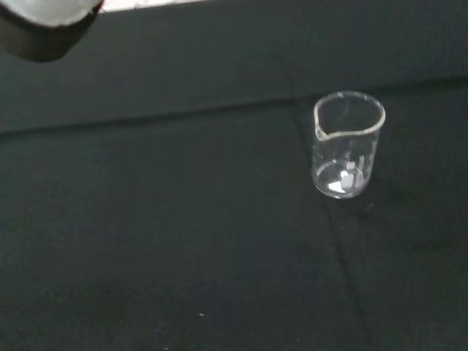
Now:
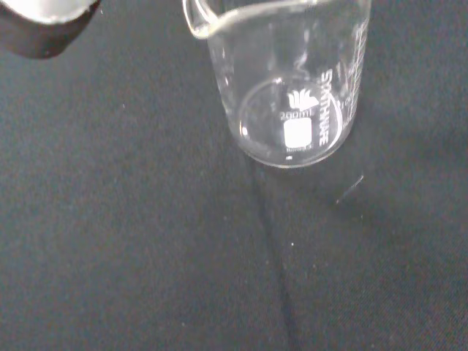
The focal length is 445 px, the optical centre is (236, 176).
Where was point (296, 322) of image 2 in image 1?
[343, 255]
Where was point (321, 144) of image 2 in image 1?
[355, 187]
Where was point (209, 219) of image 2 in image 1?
[303, 214]
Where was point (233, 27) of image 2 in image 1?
[332, 137]
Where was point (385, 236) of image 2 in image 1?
[381, 227]
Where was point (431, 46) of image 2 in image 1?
[406, 152]
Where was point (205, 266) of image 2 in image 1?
[303, 232]
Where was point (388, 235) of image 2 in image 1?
[383, 227]
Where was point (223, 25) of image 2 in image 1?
[330, 138]
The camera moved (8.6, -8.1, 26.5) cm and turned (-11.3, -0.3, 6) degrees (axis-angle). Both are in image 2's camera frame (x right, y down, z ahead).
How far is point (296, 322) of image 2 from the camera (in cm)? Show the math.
Match in image 1: (343, 255)
Lens distortion: small
Without the rotation = (343, 255) rotated by (11.3, 0.3, -6) degrees = (347, 155)
Disparity in y = 155 - 322 = -167 px
Pixels from centre = 155 - 176 = -21 px
Depth = (focal length * move down - pixels from centre * move ahead) / disparity = (445 * (-8.1) - (-21) * 26.5) / (-167) = (-3604.5 - (-556.5)) / (-167) = -3048 / (-167) = 18.3 cm
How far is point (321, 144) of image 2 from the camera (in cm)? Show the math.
Match in image 1: (355, 187)
Lens distortion: small
Without the rotation = (355, 187) rotated by (11.3, 0.3, -6) degrees = (355, 86)
Disparity in y = 86 - 144 = -58 px
Pixels from centre = 86 - 176 = -90 px
Depth = (focal length * move down - pixels from centre * move ahead) / disparity = (445 * (-8.1) - (-90) * 26.5) / (-58) = (-3604.5 - (-2385)) / (-58) = -1219.5 / (-58) = 21.0 cm
